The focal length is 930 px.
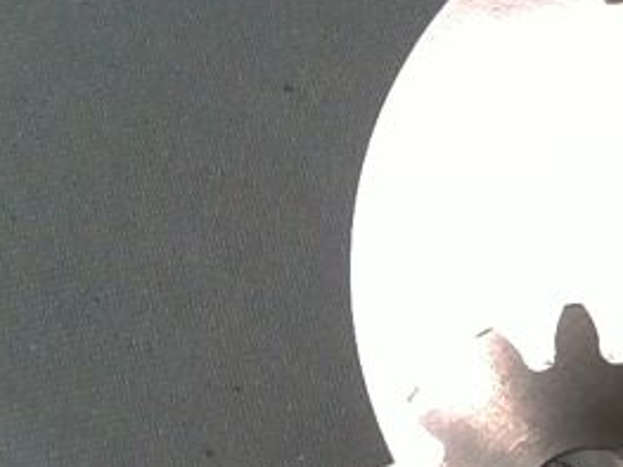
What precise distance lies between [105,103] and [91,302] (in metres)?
0.033

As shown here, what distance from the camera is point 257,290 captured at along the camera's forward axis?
5.91 inches

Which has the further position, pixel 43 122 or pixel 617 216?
pixel 43 122

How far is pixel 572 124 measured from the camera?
140mm

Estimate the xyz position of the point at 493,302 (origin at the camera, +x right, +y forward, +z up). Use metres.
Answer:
(0.027, 0.136, -0.010)

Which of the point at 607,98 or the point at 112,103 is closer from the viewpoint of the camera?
the point at 607,98

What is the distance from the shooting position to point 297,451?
143 mm

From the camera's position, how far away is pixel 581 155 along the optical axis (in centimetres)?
13.8

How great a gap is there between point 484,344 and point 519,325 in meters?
0.056

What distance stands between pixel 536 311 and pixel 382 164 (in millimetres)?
33

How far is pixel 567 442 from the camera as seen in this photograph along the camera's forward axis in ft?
0.252

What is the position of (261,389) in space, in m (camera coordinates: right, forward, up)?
(-0.007, 0.146, -0.024)

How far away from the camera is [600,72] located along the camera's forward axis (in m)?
0.141

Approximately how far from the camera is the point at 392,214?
5.59 inches

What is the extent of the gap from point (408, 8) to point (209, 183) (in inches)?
1.73

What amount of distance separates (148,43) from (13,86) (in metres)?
0.024

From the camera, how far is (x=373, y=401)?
0.136 metres

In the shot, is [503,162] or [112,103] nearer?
[503,162]

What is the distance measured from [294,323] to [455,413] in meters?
0.069

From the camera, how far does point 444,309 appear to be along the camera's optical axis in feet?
0.450

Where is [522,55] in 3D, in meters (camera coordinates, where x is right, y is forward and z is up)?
(0.033, 0.144, 0.028)
